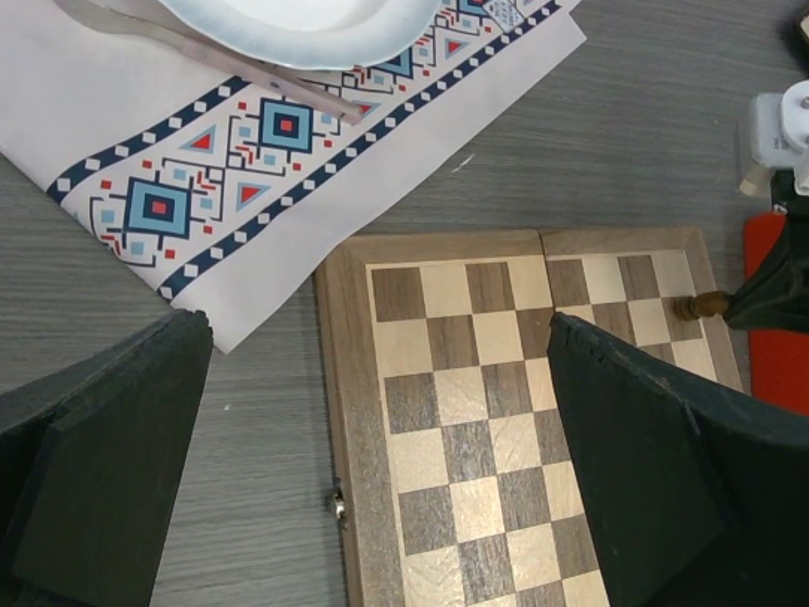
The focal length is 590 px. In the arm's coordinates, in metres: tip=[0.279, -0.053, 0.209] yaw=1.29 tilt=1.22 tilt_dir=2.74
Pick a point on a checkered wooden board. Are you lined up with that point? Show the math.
Checkered wooden board: at (490, 525)
Going straight down, the gripper lands at: (271, 389)
Gap right in the image ≈ 0.119 m
Gap up in the image ≈ -0.071 m
Image right, in the arm's axes = (cos(yaw), sin(yaw)) = (cos(1.29), sin(1.29)) = (0.277, 0.961)
Image up, in the arm's axes = (-sin(yaw), cos(yaw)) = (-0.961, 0.277)
Move = gap right × image right + gap up × image up = 0.119 × (0.277, 0.961) + (-0.071) × (-0.961, 0.277) = (0.101, 0.095) m
Goal = tip + move = (0.279, -0.053) + (0.101, 0.095) = (0.380, 0.042) m
Distance to move = √(0.101² + 0.095²) = 0.139 m
Lined up (within 0.02 m)? 0.139 ≥ 0.02, so no
